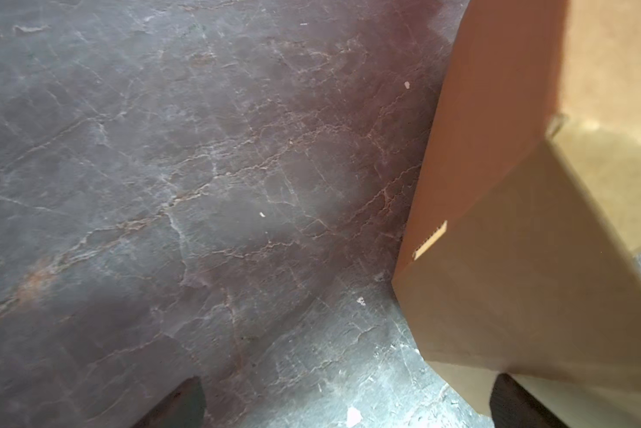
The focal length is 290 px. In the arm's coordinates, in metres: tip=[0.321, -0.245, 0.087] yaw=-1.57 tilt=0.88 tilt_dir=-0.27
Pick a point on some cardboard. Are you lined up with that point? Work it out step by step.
Cardboard: at (597, 140)
Going straight down, the gripper lands at: (302, 376)
Offset right in the image ≈ 0.023 m
Offset up in the image ≈ 0.045 m
Image right, in the arm's axes = (cos(yaw), sin(yaw)) = (cos(-1.57), sin(-1.57)) = (0.001, -1.000)
Image up, in the arm's axes = (-sin(yaw), cos(yaw)) = (1.000, 0.001)
Move = offset right × image right + offset up × image up = 0.023 × (0.001, -1.000) + 0.045 × (1.000, 0.001) = (0.045, -0.023) m
New position = tip + move = (0.321, -0.245) + (0.045, -0.023) = (0.366, -0.268) m
Length of the move = √(0.045² + (-0.023)²) = 0.051 m
Lined up (within 0.02 m)? 0.051 ≥ 0.02, so no
